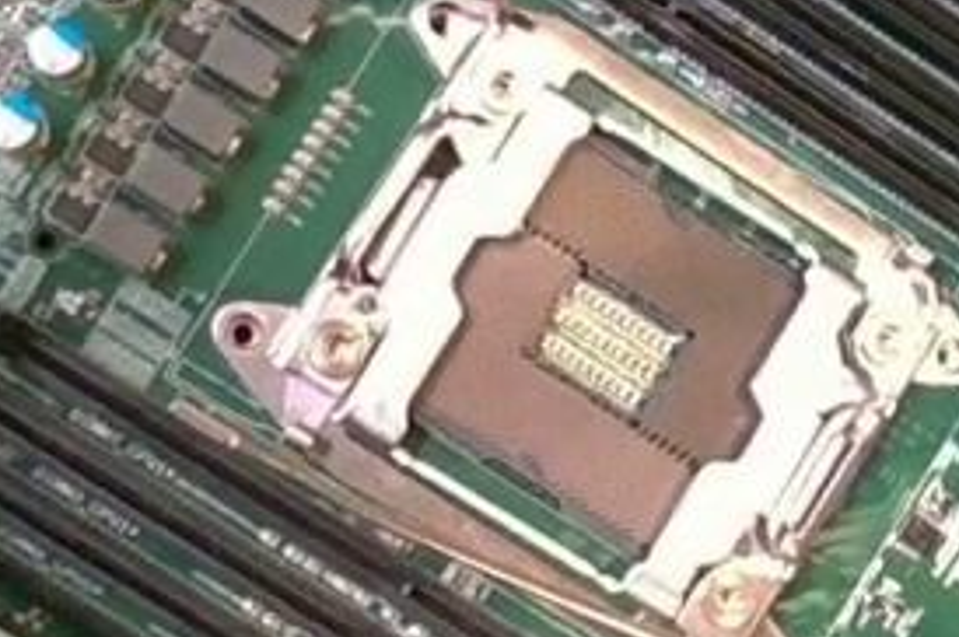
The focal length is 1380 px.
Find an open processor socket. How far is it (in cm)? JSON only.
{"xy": [607, 344], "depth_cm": 21.3}
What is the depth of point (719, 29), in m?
0.21
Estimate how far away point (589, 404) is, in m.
0.21
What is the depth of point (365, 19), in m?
0.21
